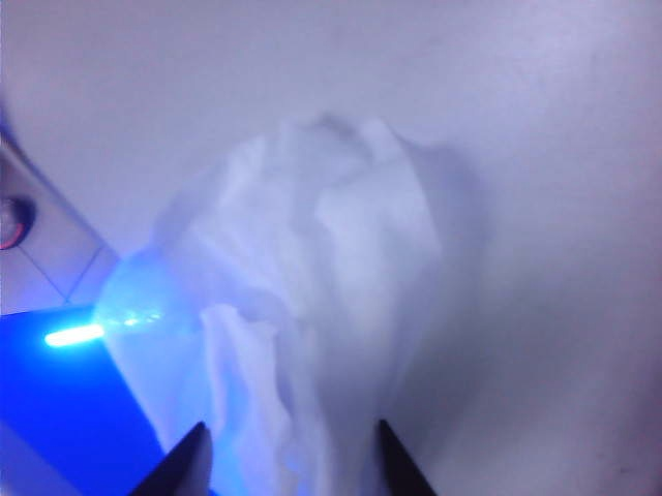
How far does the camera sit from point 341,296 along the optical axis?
0.116m

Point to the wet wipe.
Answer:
[311,280]

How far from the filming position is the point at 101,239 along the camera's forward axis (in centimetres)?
16.1

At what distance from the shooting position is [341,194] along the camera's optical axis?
4.78 inches

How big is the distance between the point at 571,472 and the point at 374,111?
10.8 centimetres

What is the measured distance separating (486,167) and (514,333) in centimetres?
4.4

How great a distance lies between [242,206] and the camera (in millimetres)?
127

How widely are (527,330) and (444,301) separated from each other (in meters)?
0.022

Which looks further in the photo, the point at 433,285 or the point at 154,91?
the point at 154,91

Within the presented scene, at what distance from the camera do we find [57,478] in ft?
0.656

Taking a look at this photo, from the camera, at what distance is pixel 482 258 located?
0.123 metres

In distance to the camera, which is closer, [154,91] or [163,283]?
[163,283]

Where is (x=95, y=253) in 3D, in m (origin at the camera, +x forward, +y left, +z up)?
(0.162, 0.083, -0.002)

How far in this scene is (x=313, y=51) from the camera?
13.2 cm

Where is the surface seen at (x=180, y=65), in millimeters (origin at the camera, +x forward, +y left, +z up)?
(145, 48, 56)

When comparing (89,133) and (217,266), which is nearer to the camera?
(217,266)

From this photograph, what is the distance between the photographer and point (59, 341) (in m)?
0.183

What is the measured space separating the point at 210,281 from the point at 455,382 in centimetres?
7.2
